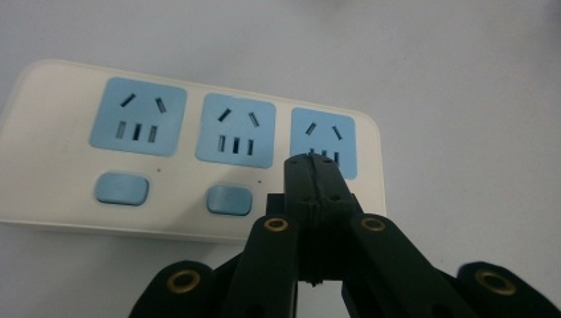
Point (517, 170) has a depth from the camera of 20.6cm.
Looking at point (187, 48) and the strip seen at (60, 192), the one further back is point (187, 48).
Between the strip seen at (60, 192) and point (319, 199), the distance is 9.9cm.
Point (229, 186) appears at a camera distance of 12.3cm.
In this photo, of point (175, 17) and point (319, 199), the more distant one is point (175, 17).
